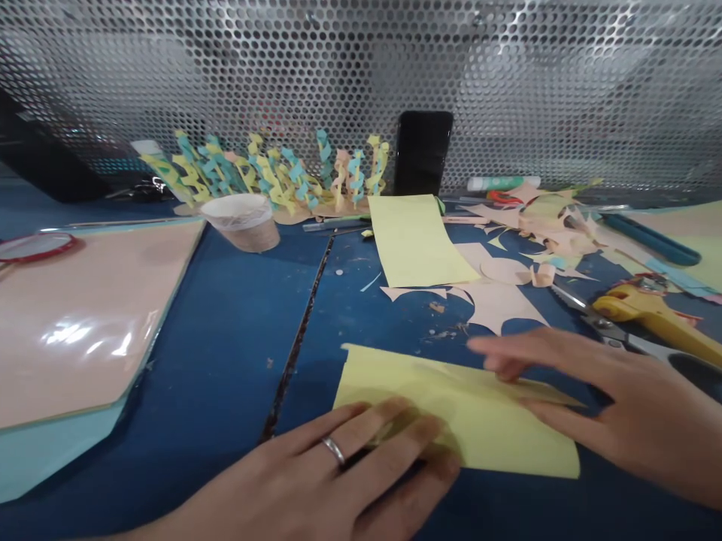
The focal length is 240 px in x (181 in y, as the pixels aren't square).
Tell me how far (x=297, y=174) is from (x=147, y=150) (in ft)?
0.690

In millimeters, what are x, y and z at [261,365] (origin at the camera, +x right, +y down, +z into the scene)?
(-80, 103, 201)

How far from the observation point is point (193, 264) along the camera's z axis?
0.301 meters

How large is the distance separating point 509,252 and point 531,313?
0.119 metres

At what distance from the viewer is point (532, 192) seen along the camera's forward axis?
0.347 meters

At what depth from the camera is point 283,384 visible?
0.189 m

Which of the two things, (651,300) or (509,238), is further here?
(509,238)

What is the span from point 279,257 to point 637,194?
0.656 metres

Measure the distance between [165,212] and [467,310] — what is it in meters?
0.492

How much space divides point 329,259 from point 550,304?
0.839 feet

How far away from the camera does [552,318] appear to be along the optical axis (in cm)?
22.0

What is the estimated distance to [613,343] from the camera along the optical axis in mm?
189

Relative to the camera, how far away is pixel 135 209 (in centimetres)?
42.3

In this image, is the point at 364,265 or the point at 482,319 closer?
the point at 482,319

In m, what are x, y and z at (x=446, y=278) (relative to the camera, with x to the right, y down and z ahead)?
(0.099, 0.012, 0.265)

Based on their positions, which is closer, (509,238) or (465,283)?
(465,283)

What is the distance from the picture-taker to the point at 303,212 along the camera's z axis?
38.6 centimetres

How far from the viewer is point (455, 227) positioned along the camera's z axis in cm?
35.2

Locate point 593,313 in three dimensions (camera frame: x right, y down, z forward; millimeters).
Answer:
(229, 56, 215)

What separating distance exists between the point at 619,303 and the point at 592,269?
0.281ft

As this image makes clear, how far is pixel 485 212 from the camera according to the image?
0.358 metres
